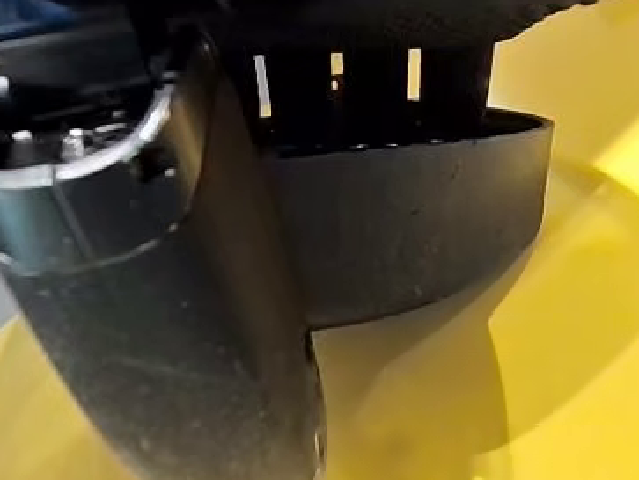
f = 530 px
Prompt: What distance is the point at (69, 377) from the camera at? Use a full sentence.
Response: Looking through the camera, the point at (69, 377) is about 62 mm away.

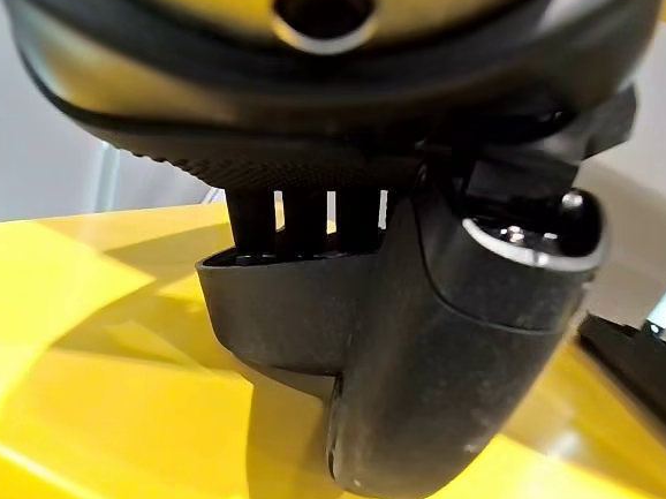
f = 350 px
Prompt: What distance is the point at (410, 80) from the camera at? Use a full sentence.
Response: Looking through the camera, the point at (410, 80) is about 48 mm away.

